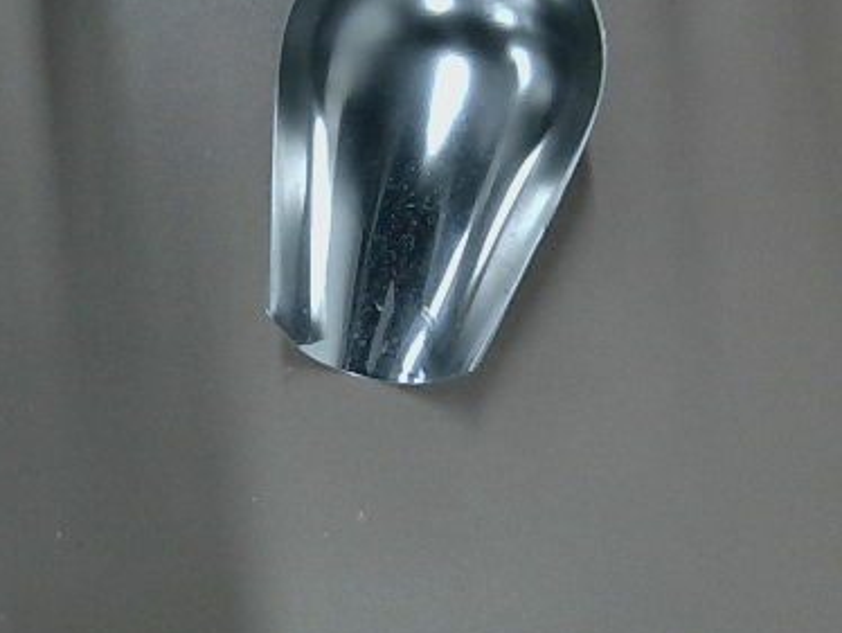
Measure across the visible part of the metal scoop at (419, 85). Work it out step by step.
Physical size ≈ 9.7 cm
Edges: (280, 65), (594, 110)
Size in the image = √((594 − 280)² + (110 − 65)²) = 317 px
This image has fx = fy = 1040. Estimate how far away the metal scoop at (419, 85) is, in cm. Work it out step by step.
Distance from the camera = focal length × physical size ÷ size in the image = 1040 × 9.7 ÷ 317 = 31.8 cm
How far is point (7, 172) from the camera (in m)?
0.354
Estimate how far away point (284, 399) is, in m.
0.351
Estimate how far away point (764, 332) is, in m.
0.348
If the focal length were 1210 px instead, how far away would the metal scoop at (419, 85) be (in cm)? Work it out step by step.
Distance from the camera = focal length × physical size ÷ size in the image = 1210 × 9.7 ÷ 317 = 37.0 cm
